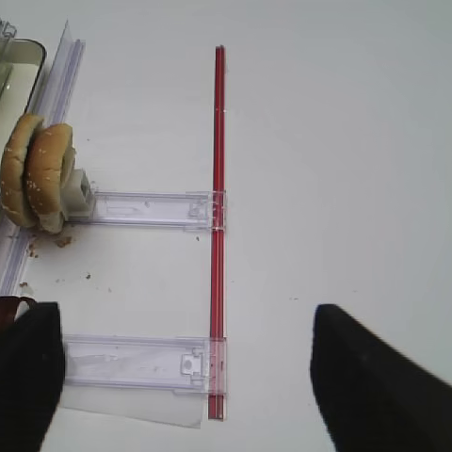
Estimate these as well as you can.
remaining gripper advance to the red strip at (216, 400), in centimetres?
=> Roughly 14.6 centimetres.
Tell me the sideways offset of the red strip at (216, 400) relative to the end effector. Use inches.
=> 0.8 inches right.
